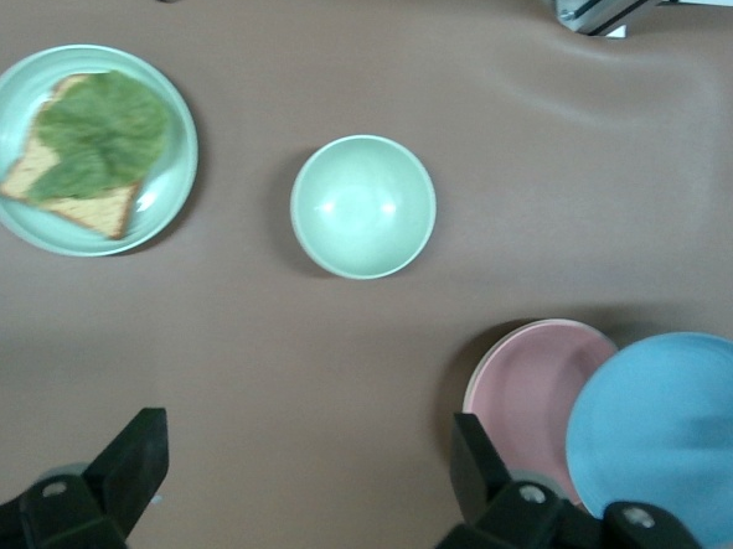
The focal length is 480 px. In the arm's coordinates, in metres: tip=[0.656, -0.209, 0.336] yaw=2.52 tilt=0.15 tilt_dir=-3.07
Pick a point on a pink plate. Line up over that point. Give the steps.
Pink plate: at (527, 382)
Spot straight below the gripper: (292, 321)
Offset right in the image ≈ 0.247 m
Offset up in the image ≈ -0.072 m
Image right, in the arm's axes = (cos(yaw), sin(yaw)) = (cos(2.52), sin(2.52)) = (-0.813, 0.582)
Image up, in the arm's axes = (-sin(yaw), cos(yaw)) = (-0.582, -0.813)
Move = offset right · image right + offset up · image up = 0.247 · (-0.813, 0.582) + (-0.072) · (-0.582, -0.813) = (-0.159, 0.202) m
Target = tip + move = (0.656, -0.209) + (-0.159, 0.202) = (0.497, -0.007) m
Distance to move = √((-0.159)² + 0.202²) = 0.257 m
Lined up before moving (within 0.02 m)? 0.257 ≥ 0.02, so no
